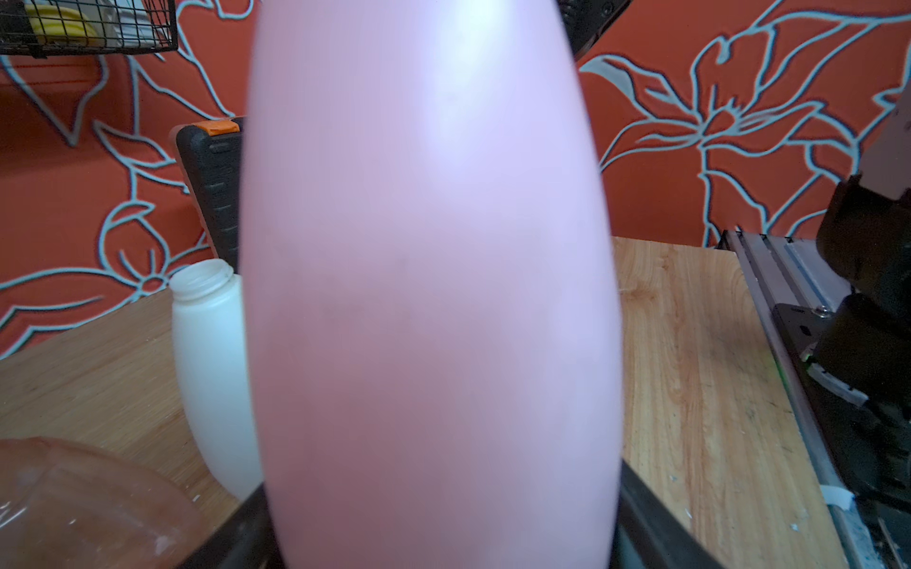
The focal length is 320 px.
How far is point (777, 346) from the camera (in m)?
0.296
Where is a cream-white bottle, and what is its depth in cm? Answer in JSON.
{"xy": [207, 311], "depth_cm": 15.6}
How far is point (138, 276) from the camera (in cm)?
45.7
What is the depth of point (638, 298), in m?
0.369
